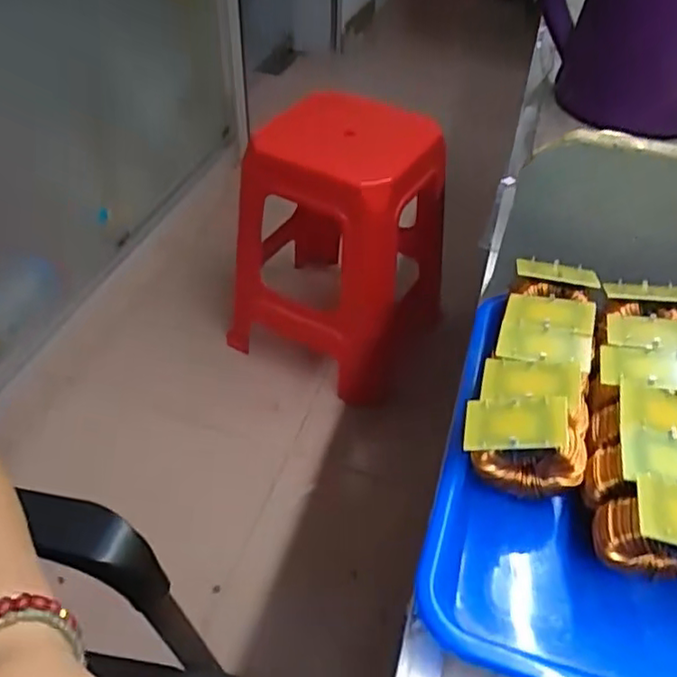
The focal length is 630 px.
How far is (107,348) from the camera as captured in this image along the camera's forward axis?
4.236 feet

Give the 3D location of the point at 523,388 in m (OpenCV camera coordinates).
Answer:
(0.099, 0.027, 0.335)

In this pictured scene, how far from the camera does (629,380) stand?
33.8 centimetres

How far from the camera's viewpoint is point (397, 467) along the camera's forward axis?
1177 mm

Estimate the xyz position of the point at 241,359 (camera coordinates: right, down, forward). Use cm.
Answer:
(-20.6, 4.5, 133.7)

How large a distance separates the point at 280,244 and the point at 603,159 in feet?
3.18

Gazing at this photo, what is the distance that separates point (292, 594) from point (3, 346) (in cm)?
69.0

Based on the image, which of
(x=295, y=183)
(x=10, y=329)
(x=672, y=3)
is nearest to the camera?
(x=672, y=3)

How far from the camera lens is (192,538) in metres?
1.14

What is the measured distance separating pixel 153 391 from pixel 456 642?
1065mm

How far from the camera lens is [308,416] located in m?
1.17

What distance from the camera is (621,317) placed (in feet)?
1.26

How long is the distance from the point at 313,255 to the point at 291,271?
88mm

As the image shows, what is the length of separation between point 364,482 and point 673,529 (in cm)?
93.0

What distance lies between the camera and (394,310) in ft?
4.27

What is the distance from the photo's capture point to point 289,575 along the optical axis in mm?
1089

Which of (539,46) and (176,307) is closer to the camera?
(539,46)

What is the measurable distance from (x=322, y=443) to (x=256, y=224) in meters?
0.45

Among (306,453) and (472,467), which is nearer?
(472,467)

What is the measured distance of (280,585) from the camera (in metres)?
1.08

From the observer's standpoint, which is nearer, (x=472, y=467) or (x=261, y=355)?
(x=472, y=467)

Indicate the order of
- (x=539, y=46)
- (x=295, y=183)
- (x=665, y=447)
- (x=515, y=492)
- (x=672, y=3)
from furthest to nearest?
(x=295, y=183)
(x=539, y=46)
(x=672, y=3)
(x=515, y=492)
(x=665, y=447)

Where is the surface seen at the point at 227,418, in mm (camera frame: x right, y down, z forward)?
(-211, 152, 1194)
